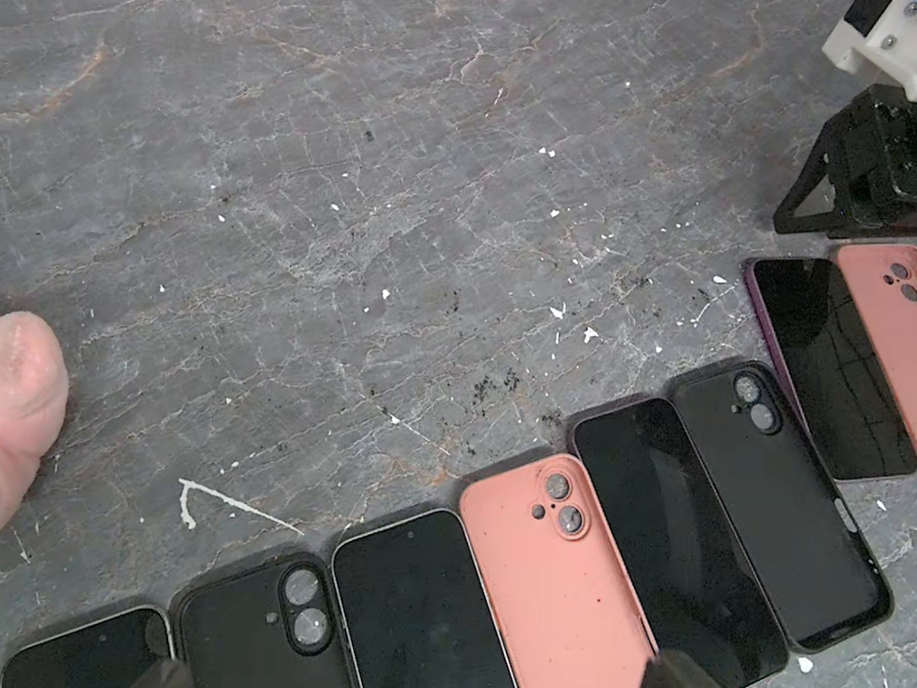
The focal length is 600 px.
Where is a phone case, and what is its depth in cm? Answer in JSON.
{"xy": [560, 594], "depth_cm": 31.1}
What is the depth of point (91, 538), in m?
0.29
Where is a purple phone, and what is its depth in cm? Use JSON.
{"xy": [827, 365], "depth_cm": 39.5}
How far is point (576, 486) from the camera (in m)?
0.34
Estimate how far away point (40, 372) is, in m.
0.25
